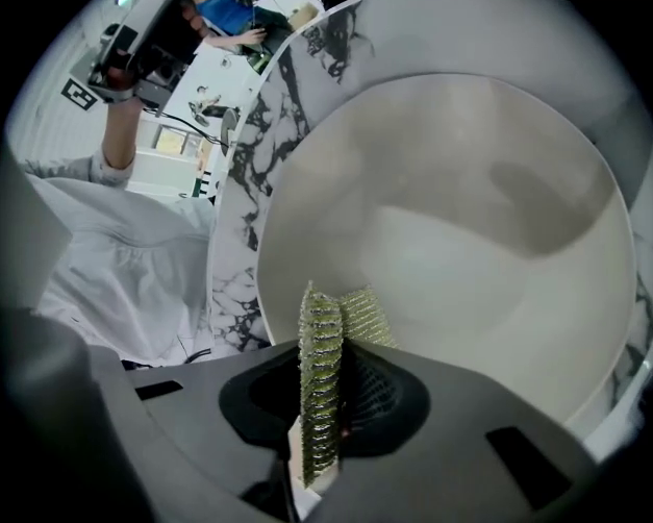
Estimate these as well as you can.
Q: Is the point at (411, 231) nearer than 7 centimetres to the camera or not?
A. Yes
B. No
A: B.
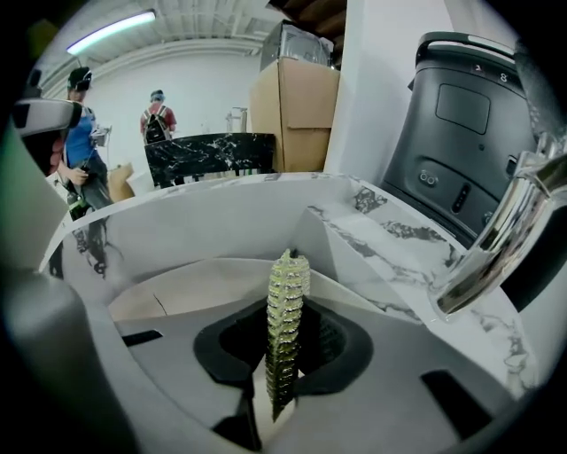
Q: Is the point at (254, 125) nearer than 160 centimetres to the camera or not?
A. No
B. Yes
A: B.
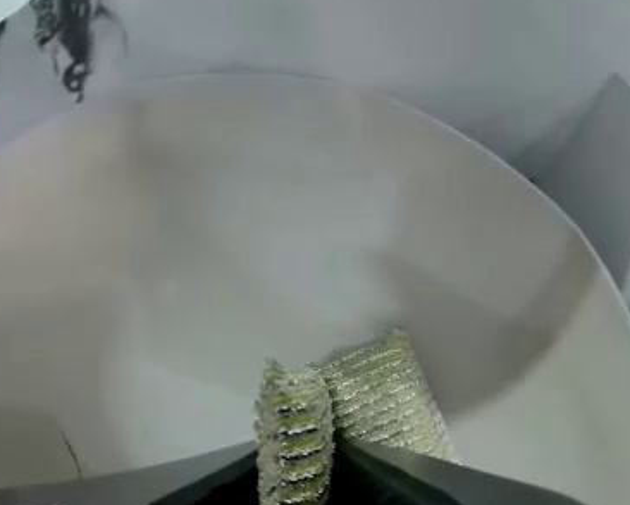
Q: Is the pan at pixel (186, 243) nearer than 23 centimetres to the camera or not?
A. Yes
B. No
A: A.
